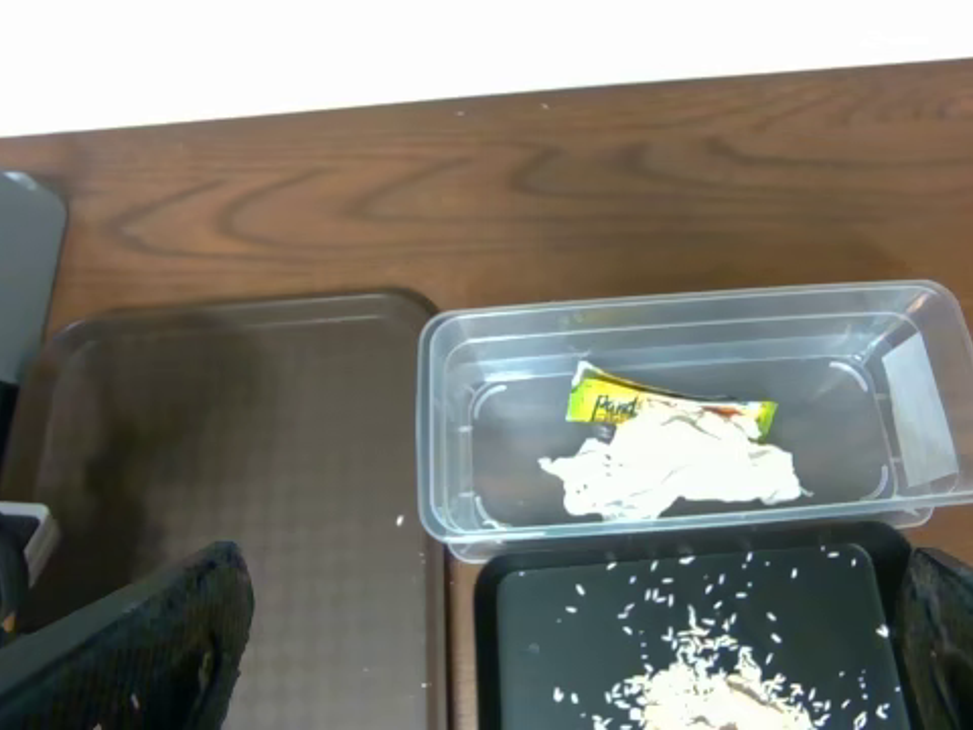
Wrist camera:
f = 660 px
Are my finger tips less than 51 cm off from the yellow-green wrapper @ (663, 402)?
Yes.

